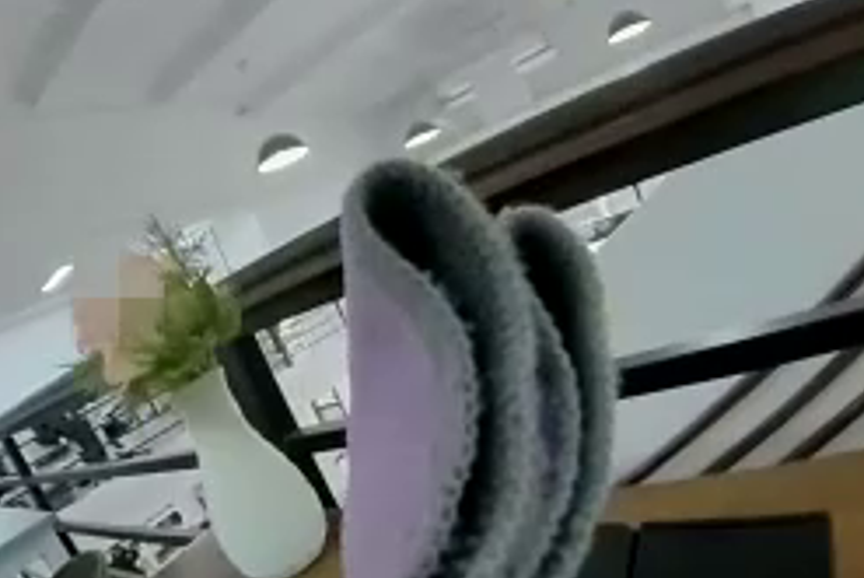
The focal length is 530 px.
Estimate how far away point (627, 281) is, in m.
1.821
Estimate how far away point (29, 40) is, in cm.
358.1
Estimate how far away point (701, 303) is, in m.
1.654
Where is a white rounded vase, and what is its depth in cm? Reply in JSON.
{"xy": [264, 520], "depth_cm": 46.8}
